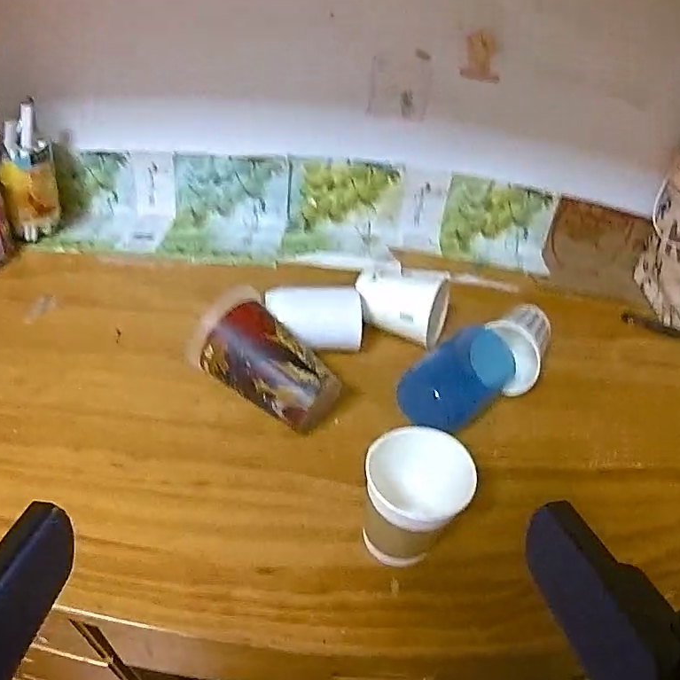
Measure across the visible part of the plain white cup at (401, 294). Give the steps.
True span ≈ 6.4 cm
Endpoints: (398, 336), (403, 272)
Span in the image = √((403 − 398)² + (336 − 272)²) = 64 px
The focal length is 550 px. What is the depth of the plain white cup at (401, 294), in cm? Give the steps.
Distance = focal length × true span / span in the image = 550 × 6.4 / 64 = 55.0 cm
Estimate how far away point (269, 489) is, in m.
0.409
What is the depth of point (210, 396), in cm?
48.0
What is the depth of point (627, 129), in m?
0.579
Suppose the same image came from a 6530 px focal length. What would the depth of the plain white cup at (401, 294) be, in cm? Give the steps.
Distance = focal length × true span / span in the image = 6530 × 6.4 / 64 = 653.0 cm
